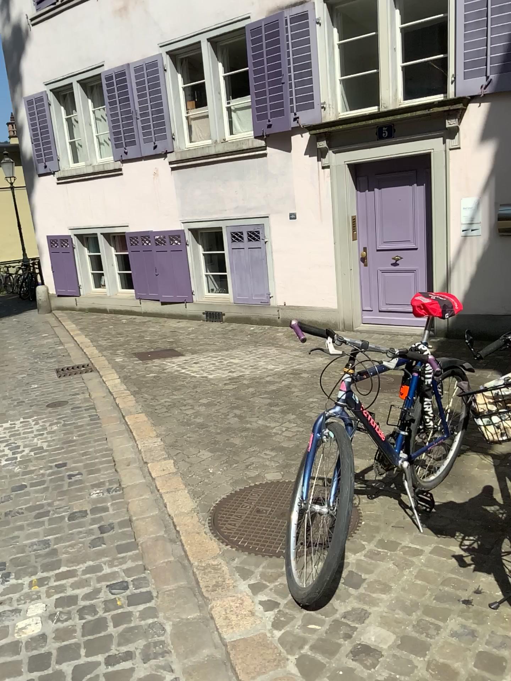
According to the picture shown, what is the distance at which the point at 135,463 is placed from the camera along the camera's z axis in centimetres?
353

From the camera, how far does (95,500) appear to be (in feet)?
10.1

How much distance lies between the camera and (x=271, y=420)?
4.00m

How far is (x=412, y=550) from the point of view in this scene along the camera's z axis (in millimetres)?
2357

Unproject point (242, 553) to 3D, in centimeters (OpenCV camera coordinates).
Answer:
(-6, 91, 240)

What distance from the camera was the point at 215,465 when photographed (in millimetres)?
3334

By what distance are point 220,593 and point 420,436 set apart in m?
1.09

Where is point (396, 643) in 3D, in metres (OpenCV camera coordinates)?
(0.45, 0.98, 1.82)

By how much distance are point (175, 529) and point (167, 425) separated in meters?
1.43

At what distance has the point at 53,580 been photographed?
2.38 metres

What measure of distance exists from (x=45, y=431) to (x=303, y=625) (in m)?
2.87

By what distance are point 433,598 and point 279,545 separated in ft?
2.13

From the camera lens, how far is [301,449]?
3.50 m

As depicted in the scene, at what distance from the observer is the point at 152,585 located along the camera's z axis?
7.49 ft

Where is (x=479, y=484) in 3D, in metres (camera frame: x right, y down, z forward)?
(1.14, 0.75, 2.91)

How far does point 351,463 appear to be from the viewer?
221 centimetres

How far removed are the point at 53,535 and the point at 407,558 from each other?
1.65 meters

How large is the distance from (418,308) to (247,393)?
2.24m
